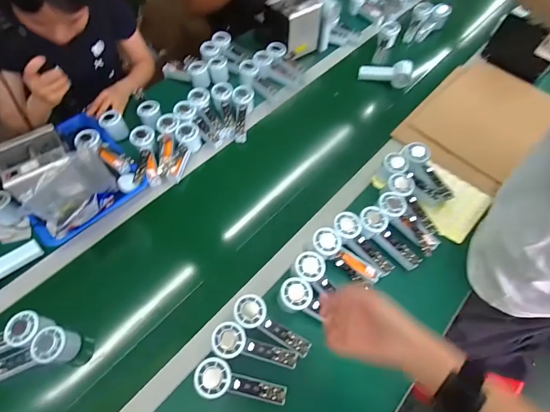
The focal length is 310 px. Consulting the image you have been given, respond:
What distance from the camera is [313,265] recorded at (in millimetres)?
609

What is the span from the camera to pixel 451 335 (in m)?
0.70

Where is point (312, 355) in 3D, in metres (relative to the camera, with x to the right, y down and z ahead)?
(0.075, 0.313, 0.655)

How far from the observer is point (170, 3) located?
1.76 m

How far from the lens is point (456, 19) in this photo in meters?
1.30

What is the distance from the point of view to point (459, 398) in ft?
1.09

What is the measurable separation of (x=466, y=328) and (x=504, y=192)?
29.8 centimetres

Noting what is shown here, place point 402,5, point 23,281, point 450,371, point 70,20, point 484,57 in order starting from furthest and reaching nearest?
point 402,5
point 484,57
point 70,20
point 23,281
point 450,371

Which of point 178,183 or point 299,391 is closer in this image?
point 299,391

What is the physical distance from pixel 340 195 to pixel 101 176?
0.55m

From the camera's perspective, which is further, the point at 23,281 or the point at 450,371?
the point at 23,281

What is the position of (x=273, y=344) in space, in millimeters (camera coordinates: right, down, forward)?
(-5, 243, 549)

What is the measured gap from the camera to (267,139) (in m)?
1.14

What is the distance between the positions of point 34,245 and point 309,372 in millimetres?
629

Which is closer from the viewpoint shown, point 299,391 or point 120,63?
point 299,391

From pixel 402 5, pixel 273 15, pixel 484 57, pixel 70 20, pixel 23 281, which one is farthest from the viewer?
pixel 402 5

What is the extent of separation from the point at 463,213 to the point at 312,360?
474mm

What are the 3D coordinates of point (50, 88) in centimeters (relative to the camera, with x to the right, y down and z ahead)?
(-49.1, -25.6, 64.7)

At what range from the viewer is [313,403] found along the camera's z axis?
0.62 metres

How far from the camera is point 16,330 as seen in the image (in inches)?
19.85

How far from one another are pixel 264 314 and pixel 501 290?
45.2cm

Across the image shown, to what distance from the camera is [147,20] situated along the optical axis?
5.505ft

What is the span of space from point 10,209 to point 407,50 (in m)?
1.28
